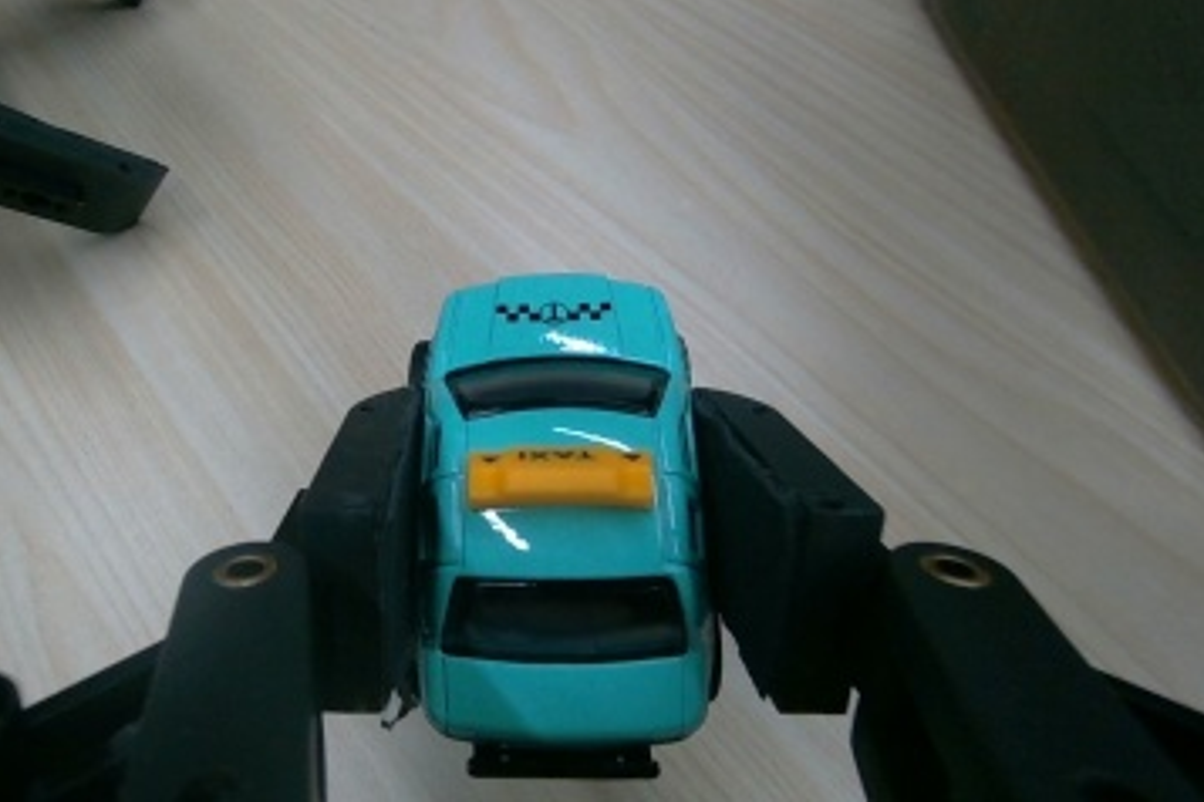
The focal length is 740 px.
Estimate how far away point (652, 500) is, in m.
0.081
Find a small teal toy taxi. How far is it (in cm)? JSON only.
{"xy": [568, 662], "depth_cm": 7.7}
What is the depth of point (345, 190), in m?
0.201
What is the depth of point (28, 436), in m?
0.172
